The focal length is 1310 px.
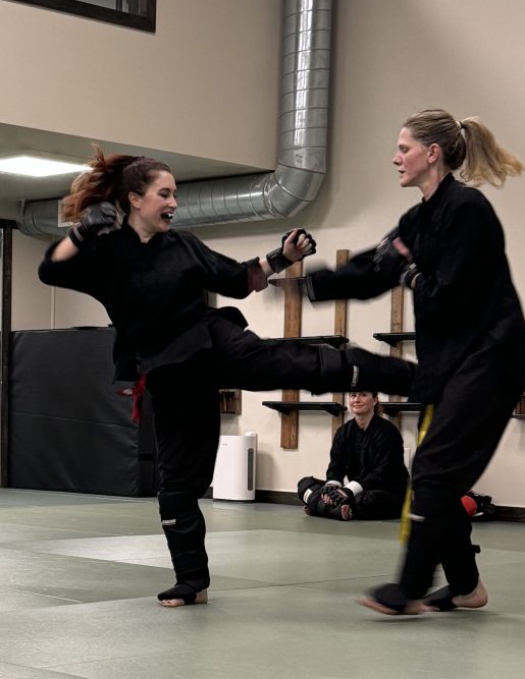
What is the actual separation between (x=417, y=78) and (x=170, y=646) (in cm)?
691

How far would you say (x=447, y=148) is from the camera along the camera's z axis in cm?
435

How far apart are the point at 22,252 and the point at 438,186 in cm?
886

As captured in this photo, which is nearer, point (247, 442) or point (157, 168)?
point (157, 168)

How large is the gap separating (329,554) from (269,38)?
516 cm

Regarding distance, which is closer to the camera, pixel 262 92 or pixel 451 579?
pixel 451 579

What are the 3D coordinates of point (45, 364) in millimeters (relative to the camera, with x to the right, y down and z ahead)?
(-2010, 236, 12122)

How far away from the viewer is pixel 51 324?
12898 millimetres

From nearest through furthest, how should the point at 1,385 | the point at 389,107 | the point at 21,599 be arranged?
the point at 21,599
the point at 389,107
the point at 1,385

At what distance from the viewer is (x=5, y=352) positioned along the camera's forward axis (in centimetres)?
1247

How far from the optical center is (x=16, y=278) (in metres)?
12.7

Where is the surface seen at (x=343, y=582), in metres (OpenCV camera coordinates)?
(0.34, 1.02, 5.45)

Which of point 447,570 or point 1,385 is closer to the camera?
point 447,570

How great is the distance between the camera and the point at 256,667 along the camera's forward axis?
348cm

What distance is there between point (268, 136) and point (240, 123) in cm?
32

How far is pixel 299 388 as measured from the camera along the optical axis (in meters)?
4.14

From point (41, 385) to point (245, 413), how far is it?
2.17 meters

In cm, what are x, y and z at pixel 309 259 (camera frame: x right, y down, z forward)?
(38, -65, 1054)

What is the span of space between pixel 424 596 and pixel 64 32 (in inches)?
235

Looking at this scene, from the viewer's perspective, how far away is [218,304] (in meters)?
11.4

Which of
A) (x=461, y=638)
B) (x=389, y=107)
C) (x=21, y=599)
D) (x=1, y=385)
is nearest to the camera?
(x=461, y=638)

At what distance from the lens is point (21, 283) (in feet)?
41.6

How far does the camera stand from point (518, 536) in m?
7.91
